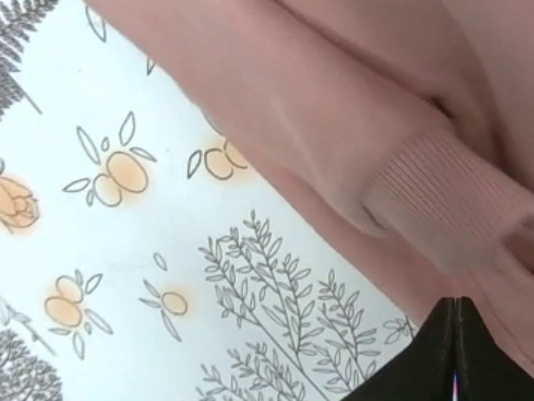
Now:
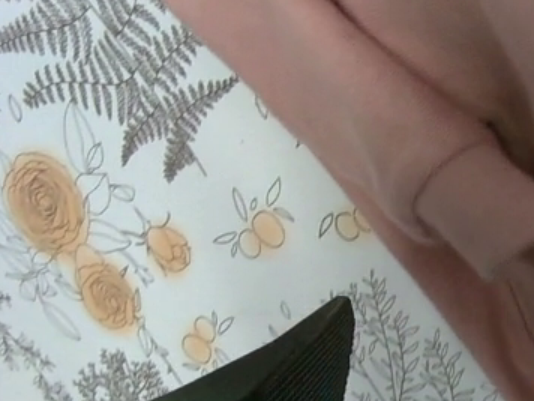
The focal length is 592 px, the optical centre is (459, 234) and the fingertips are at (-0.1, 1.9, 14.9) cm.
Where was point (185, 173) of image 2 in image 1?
[14, 112]
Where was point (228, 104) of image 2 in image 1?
[54, 24]
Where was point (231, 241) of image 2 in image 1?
[85, 188]
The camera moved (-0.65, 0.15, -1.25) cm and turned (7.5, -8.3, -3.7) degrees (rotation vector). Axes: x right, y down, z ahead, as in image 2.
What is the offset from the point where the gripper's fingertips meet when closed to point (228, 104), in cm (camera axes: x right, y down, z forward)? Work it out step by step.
Match in image 1: (54, 24)
Lens distortion: small, but the point shifts too little to triangulate reliably
Estimated depth ≈ 18.4 cm
Right of the camera = (x - centre x) × depth / focal length = (228 - 459) × 18.4 / 592 = -7.2 cm
Down from the camera = (y - centre y) × depth / focal length = (104 - 234) × 18.4 / 592 = -4.0 cm
From the fingertips = (right, down, depth) - fingertips = (-7.2, -4.0, 18.4) - (-0.1, 1.9, 14.9) = (-7.1, -5.9, 3.5) cm
Is that point where the fingertips would close? no
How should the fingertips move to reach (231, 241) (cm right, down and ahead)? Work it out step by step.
Match in image 1: (85, 188)
Lens distortion: small, but the point shifts too little to triangulate reliably
Estimated depth ≈ 19.8 cm
Right of the camera = (x - centre x) × depth / focal length = (231 - 459) × 19.8 / 592 = -7.6 cm
Down from the camera = (y - centre y) × depth / focal length = (241 - 234) × 19.8 / 592 = 0.2 cm
From the fingertips = (right, down, depth) - fingertips = (-7.6, 0.2, 19.8) - (-0.1, 1.9, 14.9) = (-7.5, -1.7, 4.9) cm
Is that point where the fingertips would close? no
